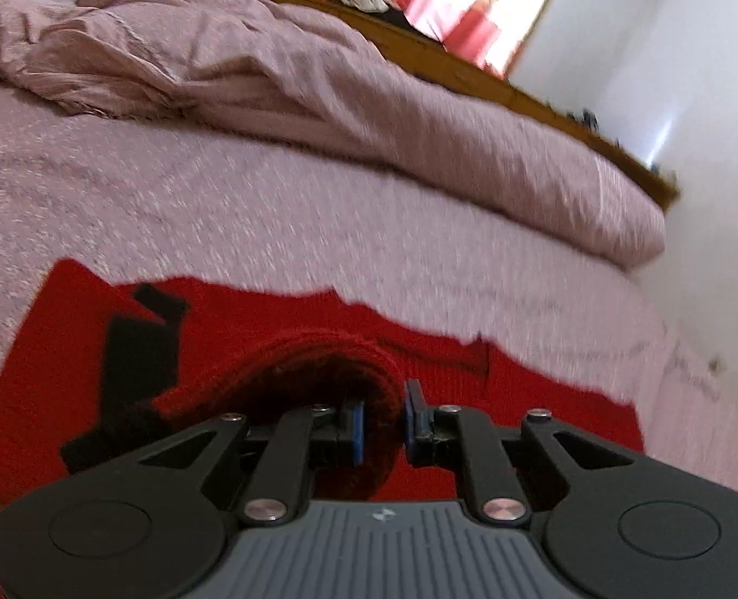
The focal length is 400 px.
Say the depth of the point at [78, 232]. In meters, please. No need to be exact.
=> The z-distance from the camera to the point at [78, 232] is 0.27 m.
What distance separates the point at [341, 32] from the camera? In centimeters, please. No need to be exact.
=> The point at [341, 32] lies at roughly 88 cm from the camera.
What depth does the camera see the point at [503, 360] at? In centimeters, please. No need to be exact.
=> Looking through the camera, the point at [503, 360] is about 33 cm away.
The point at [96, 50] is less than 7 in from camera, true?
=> no
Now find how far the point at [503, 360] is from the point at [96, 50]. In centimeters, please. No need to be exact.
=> The distance from the point at [96, 50] to the point at [503, 360] is 67 cm.
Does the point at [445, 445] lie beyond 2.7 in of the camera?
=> yes
